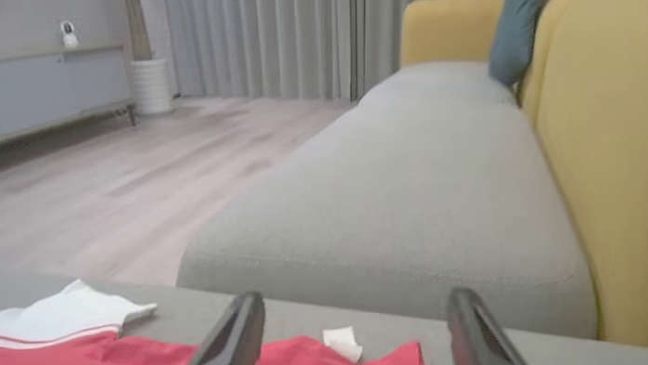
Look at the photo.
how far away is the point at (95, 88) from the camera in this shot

Around 9.3ft.

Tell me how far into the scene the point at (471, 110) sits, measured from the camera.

Around 4.3ft.

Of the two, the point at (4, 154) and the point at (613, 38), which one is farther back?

The point at (4, 154).

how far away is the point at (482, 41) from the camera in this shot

Around 8.4ft.

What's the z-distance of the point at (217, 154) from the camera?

Around 7.9ft.

